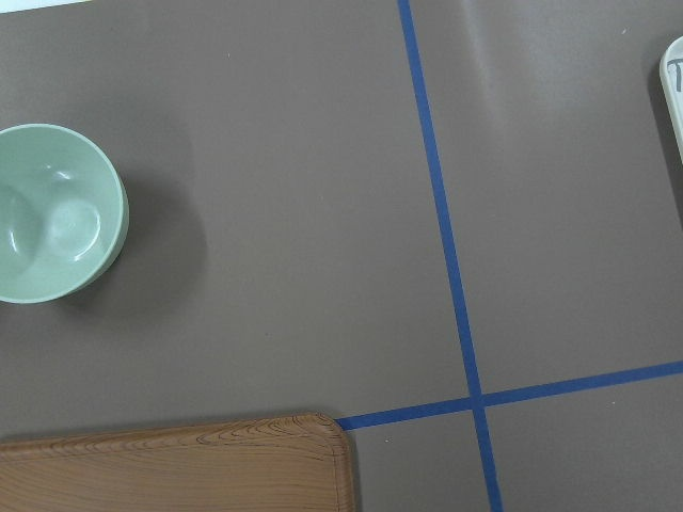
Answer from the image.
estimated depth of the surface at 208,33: 441 millimeters
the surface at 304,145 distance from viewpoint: 430 millimeters
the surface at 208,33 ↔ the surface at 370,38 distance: 144 millimeters
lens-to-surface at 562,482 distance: 400 millimeters
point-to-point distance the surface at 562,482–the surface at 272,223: 318 millimeters
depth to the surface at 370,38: 444 millimeters
